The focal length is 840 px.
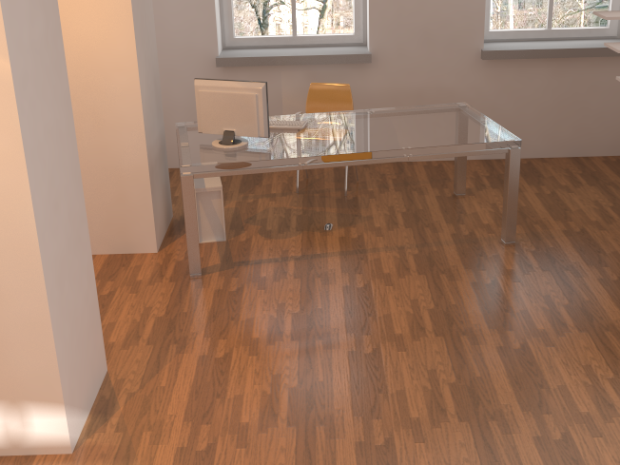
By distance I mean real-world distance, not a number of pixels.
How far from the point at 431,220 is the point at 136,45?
247 centimetres

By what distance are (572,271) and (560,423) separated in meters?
1.70

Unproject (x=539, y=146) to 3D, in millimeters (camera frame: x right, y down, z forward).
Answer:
(2078, -774, 7569)

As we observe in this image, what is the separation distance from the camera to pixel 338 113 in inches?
249

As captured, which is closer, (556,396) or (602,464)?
(602,464)

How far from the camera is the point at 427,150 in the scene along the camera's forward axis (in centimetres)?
545

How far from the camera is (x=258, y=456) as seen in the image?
12.3ft

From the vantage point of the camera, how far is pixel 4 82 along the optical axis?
3.18 m

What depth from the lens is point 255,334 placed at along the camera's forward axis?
4765 mm

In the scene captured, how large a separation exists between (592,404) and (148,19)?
12.4 feet

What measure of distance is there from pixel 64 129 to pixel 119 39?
66.9 inches

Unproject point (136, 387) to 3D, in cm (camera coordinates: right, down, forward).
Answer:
(-88, 78, 430)

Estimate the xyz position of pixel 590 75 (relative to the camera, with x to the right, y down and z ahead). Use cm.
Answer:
(247, -138, 732)

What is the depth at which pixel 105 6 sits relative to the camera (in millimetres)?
5241

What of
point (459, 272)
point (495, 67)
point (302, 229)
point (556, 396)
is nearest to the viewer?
point (556, 396)

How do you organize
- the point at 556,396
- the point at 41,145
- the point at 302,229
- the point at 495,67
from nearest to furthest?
the point at 41,145 → the point at 556,396 → the point at 302,229 → the point at 495,67

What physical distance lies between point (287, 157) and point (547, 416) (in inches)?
90.5

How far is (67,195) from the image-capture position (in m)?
3.83

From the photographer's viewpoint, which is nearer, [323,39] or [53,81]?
[53,81]

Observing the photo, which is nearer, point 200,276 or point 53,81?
point 53,81

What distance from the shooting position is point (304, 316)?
494 cm

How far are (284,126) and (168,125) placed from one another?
1921 mm

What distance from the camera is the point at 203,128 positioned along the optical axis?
5.69 metres
